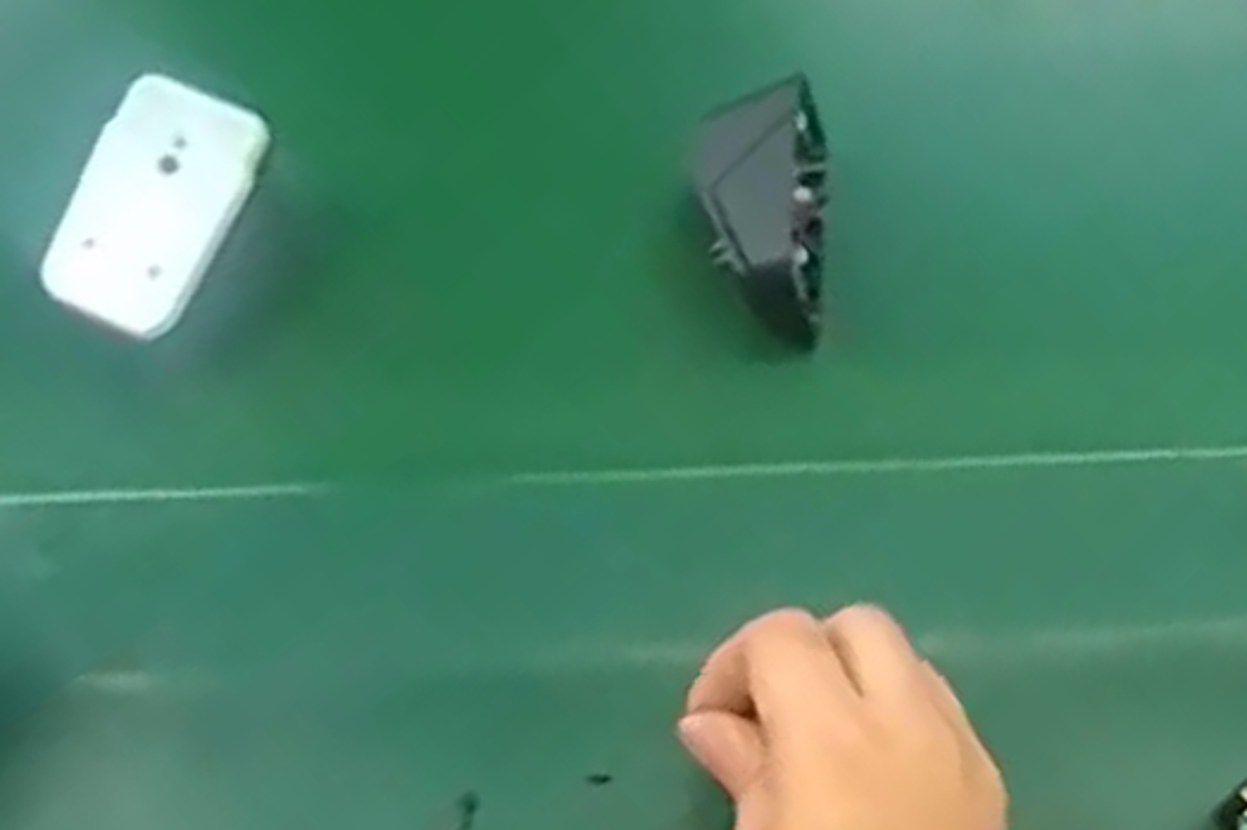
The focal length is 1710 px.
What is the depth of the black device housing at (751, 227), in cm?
49.9
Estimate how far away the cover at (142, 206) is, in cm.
47.5
